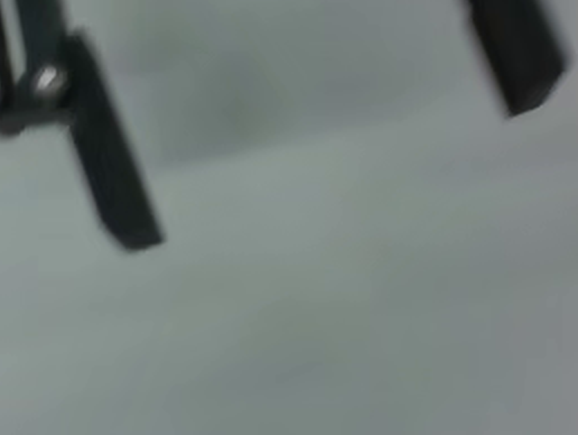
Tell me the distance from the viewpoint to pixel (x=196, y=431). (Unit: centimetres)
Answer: 27.4 centimetres
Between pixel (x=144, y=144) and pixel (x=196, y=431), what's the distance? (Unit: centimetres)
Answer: 7.0 centimetres
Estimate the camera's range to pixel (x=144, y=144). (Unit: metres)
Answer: 0.307 metres
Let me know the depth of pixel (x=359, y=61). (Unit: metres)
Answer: 0.309 metres
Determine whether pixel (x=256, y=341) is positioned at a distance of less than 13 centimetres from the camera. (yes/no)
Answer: no
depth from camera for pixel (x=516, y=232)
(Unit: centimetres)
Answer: 28.4 centimetres
